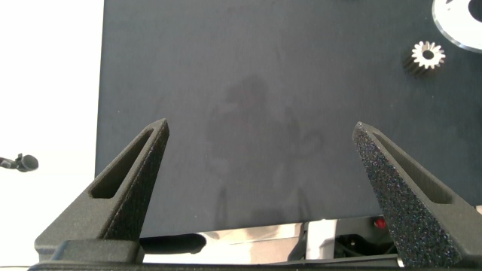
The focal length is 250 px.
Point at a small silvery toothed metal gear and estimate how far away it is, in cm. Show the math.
Position in the image: (427, 56)
Edges: (416, 43), (429, 68)
Apparent size = sqrt((429 - 416)^2 + (68 - 43)^2) = 28 px
True size ≈ 3.9 cm
Depth = focal length * true size / apparent size = 250 * 3.9 / 28 = 34.8 cm
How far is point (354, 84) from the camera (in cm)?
35.9
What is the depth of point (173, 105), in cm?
37.8
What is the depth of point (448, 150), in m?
0.33
